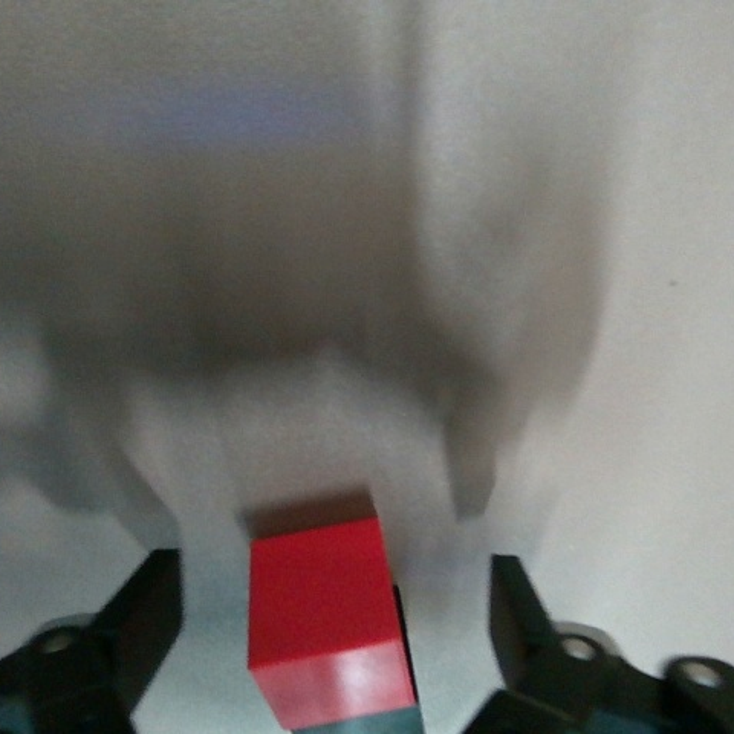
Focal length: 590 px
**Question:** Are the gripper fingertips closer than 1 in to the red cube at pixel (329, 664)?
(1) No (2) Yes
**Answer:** 1

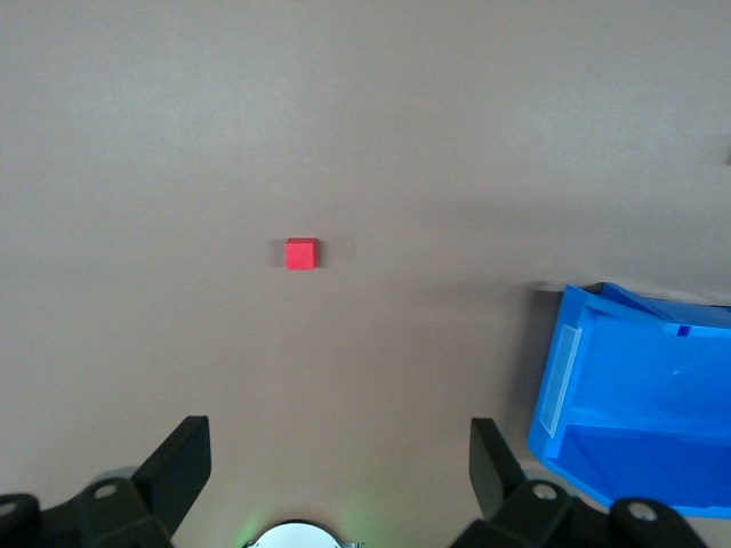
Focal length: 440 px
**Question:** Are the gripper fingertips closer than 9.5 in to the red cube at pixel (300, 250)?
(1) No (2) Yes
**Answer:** 1

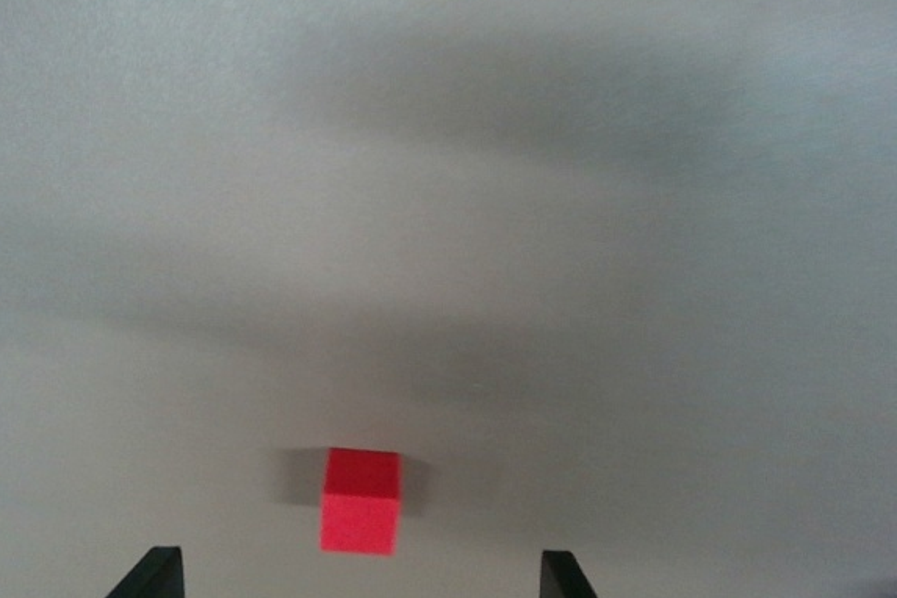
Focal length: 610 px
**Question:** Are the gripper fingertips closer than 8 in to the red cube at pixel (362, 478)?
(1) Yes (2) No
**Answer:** 1

